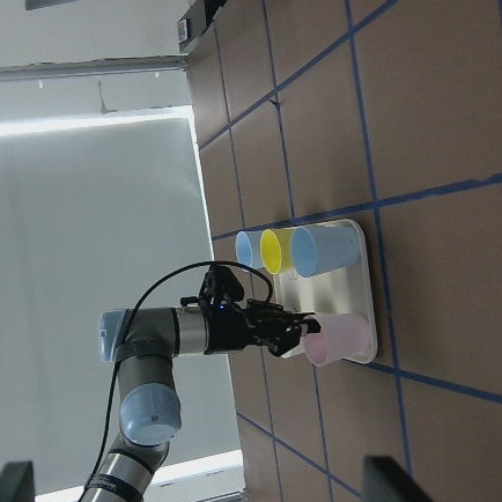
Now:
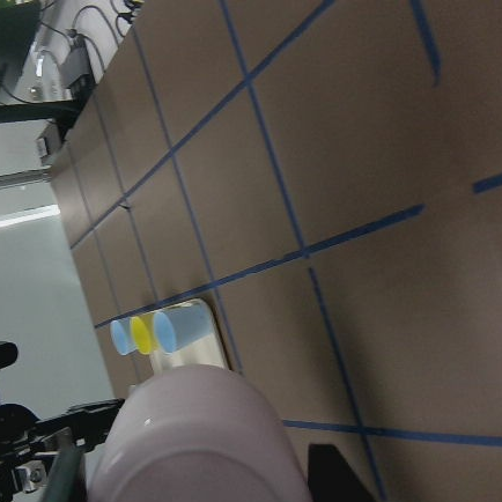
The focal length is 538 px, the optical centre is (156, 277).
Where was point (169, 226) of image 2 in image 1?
[328, 128]
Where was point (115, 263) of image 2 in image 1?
[248, 169]
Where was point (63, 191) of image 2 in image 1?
[200, 82]
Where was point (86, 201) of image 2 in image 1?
[226, 94]
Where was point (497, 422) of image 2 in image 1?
out of view
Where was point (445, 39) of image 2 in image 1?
out of view
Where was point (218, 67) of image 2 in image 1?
out of view
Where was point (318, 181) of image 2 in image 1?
out of view
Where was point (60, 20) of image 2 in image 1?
out of view
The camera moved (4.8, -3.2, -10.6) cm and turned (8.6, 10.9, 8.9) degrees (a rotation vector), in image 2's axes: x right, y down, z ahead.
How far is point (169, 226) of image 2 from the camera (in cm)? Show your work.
In image 1: (328, 128)
Lens distortion: small
Corrected for the turn = (328, 128) rotated by (-8.6, -10.9, -8.9) degrees = (200, 201)
Disparity in x = 200 - 169 = 31 px
Pixels from centre = 200 - 156 = 44 px
Depth = (focal length * move right - pixels from centre * move ahead) / disparity = (538 * 4.8 - 44 * (-10.6)) / 31 = (2582.4 - (-466.4)) / 31 = 3048.8 / 31 = 98.3 cm
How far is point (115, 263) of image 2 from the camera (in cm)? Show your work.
In image 1: (248, 169)
Lens distortion: small
Corrected for the turn = (248, 169) rotated by (-8.6, -10.9, -8.9) degrees = (133, 247)
Disparity in x = 133 - 115 = 18 px
Pixels from centre = 133 - 156 = -23 px
Depth = (focal length * move right - pixels from centre * move ahead) / disparity = (538 * 4.8 - (-23) * (-10.6)) / 18 = (2582.4 - 243.8) / 18 = 2338.6 / 18 = 129.9 cm
